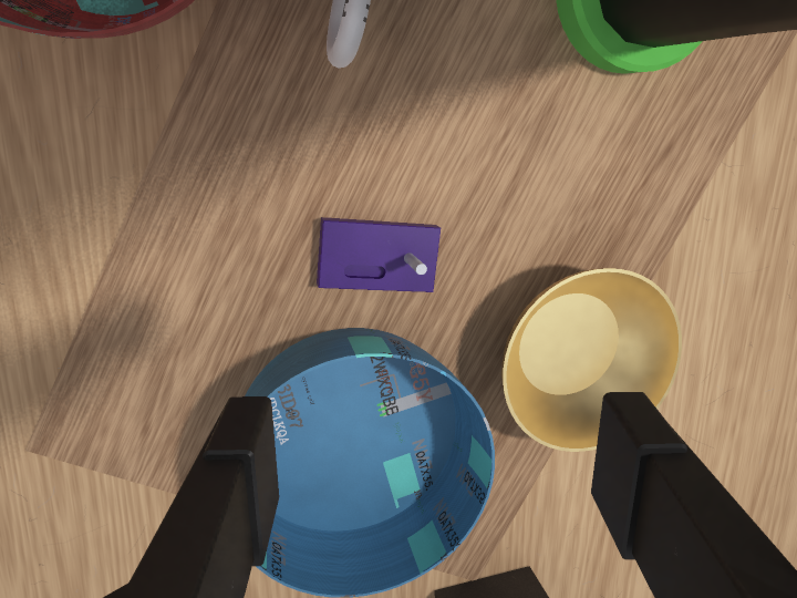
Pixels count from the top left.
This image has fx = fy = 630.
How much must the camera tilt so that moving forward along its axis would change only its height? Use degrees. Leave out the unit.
21
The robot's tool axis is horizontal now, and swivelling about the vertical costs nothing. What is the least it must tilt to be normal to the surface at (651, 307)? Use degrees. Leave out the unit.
32
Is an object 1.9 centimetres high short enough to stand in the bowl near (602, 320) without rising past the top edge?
Yes
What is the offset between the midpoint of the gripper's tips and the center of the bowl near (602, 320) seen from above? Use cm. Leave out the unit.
16.8
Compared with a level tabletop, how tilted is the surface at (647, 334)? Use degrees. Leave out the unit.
51
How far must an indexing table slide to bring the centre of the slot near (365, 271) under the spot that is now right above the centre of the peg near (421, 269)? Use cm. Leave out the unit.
2.5
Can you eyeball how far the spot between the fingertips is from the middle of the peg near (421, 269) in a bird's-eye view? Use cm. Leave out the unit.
5.1
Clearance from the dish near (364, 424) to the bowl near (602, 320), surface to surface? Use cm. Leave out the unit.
1.7
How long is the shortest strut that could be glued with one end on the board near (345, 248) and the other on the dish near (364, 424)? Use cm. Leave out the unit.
2.3
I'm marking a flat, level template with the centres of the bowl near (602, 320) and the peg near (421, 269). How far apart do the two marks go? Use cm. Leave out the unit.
11.8
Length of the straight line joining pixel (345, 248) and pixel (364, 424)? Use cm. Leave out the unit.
10.8
